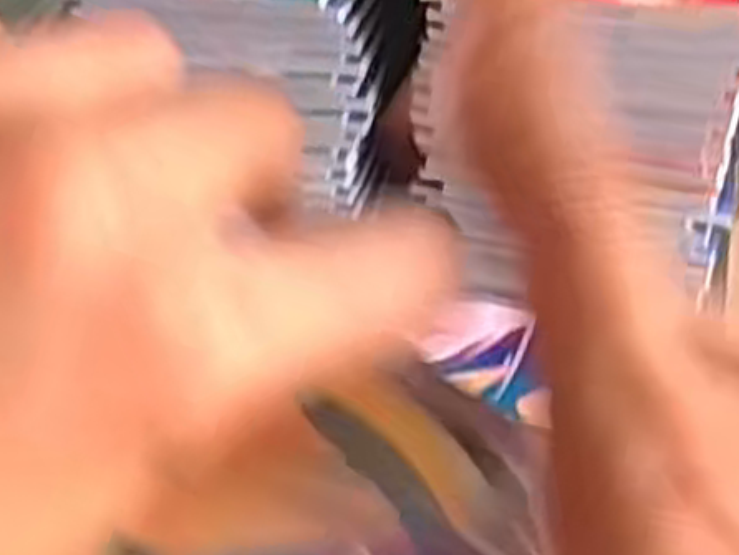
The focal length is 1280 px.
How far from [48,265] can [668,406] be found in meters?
0.074

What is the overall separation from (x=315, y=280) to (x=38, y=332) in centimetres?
3.4

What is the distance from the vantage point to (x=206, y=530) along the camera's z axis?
0.281m

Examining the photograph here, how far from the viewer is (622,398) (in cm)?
15.3

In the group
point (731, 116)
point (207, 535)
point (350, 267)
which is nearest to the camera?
point (350, 267)

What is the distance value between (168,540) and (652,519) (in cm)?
15.5

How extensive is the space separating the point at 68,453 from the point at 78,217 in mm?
26

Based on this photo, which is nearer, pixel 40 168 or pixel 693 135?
pixel 40 168

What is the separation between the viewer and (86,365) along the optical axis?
0.139m

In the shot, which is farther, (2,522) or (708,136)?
(708,136)

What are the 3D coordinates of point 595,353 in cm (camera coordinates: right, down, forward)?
(2.7, 0.9, 15.6)

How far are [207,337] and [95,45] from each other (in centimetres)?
4.9

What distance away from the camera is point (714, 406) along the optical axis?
15.5 cm

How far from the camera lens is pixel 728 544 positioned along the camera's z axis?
14.7 centimetres

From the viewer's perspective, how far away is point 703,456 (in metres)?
0.151

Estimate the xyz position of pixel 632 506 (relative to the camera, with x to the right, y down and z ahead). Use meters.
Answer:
(0.030, 0.026, 0.148)

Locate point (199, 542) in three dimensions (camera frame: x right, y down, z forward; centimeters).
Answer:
(-3.7, 5.8, 28.2)

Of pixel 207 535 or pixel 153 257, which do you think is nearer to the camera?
pixel 153 257

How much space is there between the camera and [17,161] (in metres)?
0.136

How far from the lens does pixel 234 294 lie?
14.7 centimetres

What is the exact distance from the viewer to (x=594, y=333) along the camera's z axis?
0.157 m

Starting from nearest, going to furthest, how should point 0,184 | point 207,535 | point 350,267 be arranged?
point 0,184 < point 350,267 < point 207,535

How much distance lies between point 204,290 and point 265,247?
0.038ft
